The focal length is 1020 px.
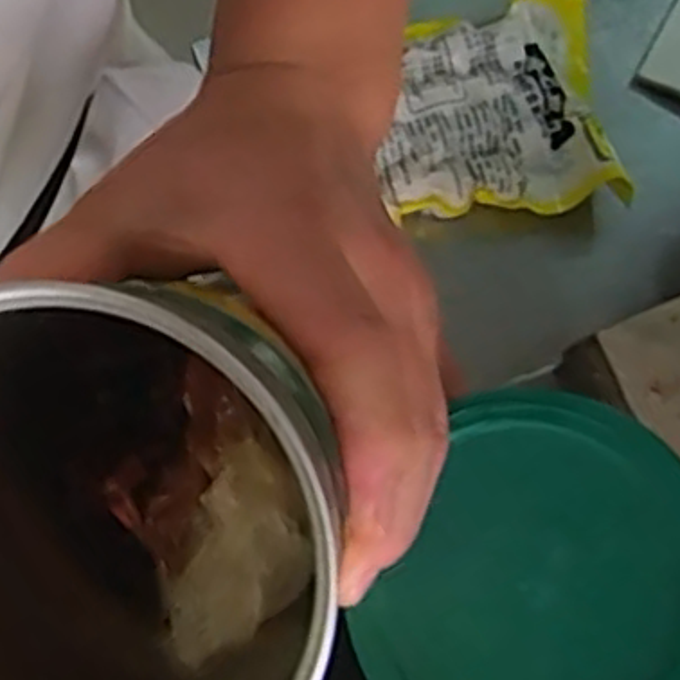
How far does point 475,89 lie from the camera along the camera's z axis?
56.9 cm

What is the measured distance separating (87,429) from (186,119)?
10.0 centimetres

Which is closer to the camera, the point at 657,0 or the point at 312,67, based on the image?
the point at 312,67

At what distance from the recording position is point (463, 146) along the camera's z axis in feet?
1.841

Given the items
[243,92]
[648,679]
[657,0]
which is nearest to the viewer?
[648,679]

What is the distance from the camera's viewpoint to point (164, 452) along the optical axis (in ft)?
1.032

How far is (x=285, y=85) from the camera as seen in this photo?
11.60 inches

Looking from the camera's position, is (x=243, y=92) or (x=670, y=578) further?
(x=243, y=92)

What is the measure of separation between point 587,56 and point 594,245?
0.114 meters

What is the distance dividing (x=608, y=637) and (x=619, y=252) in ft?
1.179

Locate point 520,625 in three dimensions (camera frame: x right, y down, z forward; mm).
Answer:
(46, 73, 263)

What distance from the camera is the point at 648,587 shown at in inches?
9.69

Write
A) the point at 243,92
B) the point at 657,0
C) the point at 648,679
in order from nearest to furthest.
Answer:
the point at 648,679, the point at 243,92, the point at 657,0

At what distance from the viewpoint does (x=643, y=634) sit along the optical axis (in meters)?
0.245

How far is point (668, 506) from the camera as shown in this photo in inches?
9.65

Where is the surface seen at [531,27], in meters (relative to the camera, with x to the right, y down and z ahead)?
(0.105, -0.173, 0.581)

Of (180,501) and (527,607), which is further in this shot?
(180,501)

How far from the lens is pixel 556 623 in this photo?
0.848 ft

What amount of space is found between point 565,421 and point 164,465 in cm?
12.5

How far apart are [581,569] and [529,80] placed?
371mm

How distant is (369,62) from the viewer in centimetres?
30.9

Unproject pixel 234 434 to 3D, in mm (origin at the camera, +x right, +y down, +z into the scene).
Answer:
(-29, 26, 272)

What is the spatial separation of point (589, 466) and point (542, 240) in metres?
0.321
